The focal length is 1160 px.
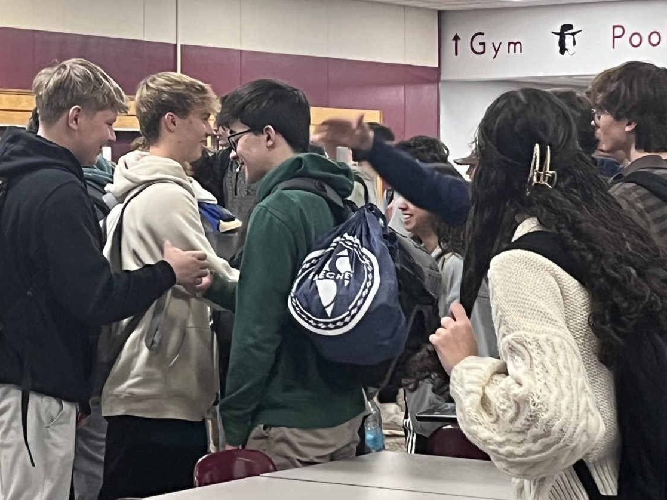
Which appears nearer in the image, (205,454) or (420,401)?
(205,454)

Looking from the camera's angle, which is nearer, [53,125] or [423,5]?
[53,125]

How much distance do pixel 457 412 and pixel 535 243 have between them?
36cm

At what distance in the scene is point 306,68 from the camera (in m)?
12.2

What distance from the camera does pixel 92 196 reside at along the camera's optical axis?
13.9ft

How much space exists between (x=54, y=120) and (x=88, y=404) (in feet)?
2.87

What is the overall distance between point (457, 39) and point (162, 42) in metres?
4.35

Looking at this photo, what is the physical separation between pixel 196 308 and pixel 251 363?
513 millimetres

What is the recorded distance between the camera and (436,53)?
1387cm

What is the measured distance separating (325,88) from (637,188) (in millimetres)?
9304

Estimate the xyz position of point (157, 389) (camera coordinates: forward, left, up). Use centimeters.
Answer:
(345, 53, -42)

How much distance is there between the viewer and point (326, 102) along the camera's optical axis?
12.5m

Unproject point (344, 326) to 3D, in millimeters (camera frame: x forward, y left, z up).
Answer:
(3111, -29, -205)

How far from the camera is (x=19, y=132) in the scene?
3.48m

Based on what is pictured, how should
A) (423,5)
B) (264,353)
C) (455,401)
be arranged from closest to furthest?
(455,401), (264,353), (423,5)

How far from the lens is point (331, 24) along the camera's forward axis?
494 inches

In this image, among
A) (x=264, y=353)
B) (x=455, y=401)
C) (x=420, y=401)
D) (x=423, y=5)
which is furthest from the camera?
(x=423, y=5)

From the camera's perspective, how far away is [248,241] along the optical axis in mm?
3270

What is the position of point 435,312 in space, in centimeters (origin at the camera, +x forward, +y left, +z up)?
(342, -30, -18)

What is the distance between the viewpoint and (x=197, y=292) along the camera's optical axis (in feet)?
11.5

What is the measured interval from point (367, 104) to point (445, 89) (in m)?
1.43

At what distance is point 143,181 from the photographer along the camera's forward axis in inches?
139

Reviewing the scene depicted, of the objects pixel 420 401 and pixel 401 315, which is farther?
pixel 420 401
